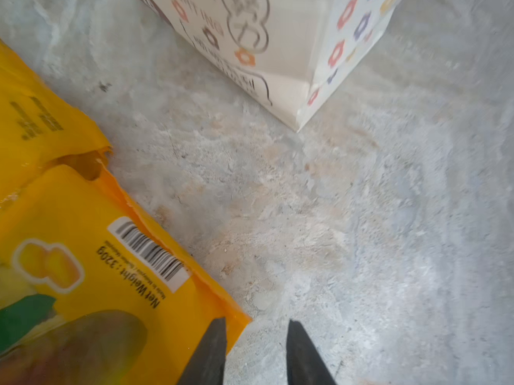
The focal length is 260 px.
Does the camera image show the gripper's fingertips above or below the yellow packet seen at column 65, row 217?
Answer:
In the camera image, the gripper's fingertips are below the yellow packet seen at column 65, row 217.
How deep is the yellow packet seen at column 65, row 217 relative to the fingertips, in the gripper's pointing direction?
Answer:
55 millimeters or so.
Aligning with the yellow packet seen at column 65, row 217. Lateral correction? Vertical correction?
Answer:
That's 99 millimeters to the left and 11 millimeters up.
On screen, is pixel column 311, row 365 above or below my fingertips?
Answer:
Pixel column 311, row 365 appears below the fingertips in the picture.
